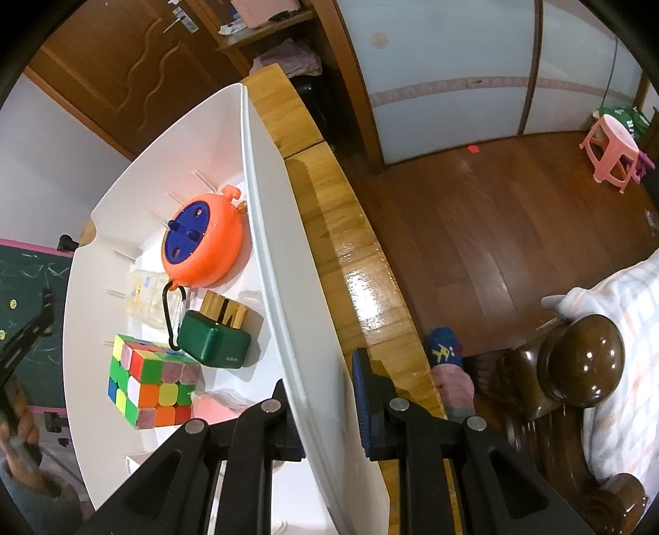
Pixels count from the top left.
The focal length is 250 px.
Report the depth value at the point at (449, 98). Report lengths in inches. 25.2 inches
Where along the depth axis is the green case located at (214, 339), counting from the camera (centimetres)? 13.0 centimetres
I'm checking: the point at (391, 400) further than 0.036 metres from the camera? yes
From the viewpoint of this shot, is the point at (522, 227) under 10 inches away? no
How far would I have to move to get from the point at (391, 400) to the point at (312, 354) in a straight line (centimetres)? 3.2 centimetres
